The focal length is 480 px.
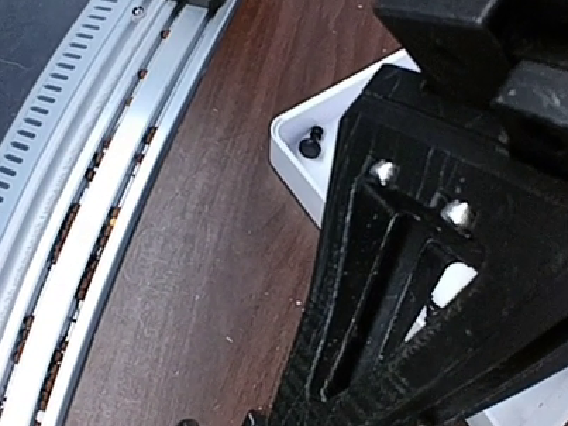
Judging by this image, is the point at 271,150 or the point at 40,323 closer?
the point at 40,323

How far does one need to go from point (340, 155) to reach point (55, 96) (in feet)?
1.04

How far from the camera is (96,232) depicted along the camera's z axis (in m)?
0.31

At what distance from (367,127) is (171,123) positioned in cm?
26.8

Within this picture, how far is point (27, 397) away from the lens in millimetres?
270

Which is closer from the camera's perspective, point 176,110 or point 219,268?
point 219,268

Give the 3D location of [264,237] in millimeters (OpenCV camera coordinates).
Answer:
(-13, 16, 317)

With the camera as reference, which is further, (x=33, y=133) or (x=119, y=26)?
(x=119, y=26)

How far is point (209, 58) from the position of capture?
1.197 feet

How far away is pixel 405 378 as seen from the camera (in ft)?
0.26

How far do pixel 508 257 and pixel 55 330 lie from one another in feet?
0.97

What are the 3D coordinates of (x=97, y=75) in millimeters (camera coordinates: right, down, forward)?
(-149, -107, 350)

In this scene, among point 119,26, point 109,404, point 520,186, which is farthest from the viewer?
point 119,26

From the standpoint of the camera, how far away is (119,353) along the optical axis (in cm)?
28.6

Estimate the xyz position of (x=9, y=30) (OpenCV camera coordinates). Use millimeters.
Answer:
(-250, -161, 362)

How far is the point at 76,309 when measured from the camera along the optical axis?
298 mm

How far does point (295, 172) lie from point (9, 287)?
0.21 metres

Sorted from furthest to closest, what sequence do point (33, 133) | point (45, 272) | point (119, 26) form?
point (119, 26) → point (33, 133) → point (45, 272)

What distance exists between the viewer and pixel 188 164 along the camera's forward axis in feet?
1.09

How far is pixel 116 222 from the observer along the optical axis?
31.4 cm

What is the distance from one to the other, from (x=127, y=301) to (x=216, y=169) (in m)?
0.11

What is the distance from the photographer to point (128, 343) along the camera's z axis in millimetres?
289

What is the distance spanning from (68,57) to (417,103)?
351 millimetres
